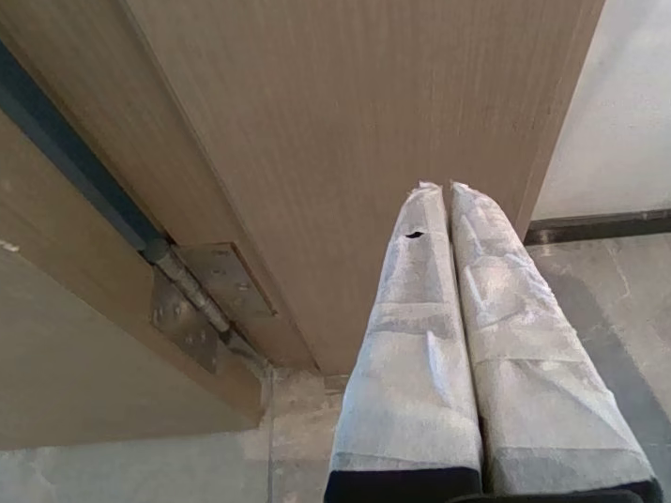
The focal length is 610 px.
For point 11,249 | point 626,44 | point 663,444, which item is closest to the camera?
point 11,249

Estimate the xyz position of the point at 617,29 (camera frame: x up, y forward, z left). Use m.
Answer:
(0.175, 0.458, -0.223)

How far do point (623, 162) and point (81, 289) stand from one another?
54.7 cm

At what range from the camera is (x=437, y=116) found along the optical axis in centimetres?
29.4

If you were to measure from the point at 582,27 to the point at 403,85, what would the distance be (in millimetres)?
80

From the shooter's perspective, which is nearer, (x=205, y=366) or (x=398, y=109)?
(x=398, y=109)

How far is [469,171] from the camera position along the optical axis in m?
0.340

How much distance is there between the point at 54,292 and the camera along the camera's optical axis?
33.1 cm

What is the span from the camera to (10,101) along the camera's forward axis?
0.944ft

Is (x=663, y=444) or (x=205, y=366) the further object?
(x=663, y=444)

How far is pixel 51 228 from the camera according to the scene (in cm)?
31.9

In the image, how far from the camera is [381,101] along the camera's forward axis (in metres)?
0.285

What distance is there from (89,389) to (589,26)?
1.451 ft

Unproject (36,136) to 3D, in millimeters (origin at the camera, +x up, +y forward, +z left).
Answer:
(56, 307, 143)

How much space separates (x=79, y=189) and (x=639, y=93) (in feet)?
1.526

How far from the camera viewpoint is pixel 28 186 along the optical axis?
0.302 meters

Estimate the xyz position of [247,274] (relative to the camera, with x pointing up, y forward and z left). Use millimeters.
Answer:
(-18, 487, 67)

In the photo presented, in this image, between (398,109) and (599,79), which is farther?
(599,79)

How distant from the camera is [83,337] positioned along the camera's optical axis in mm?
393

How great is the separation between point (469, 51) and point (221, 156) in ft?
0.456

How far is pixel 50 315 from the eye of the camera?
0.359 metres

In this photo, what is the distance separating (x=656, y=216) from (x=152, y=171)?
2.130 feet

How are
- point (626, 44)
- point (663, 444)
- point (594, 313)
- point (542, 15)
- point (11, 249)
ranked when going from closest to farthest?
point (542, 15) → point (11, 249) → point (626, 44) → point (663, 444) → point (594, 313)
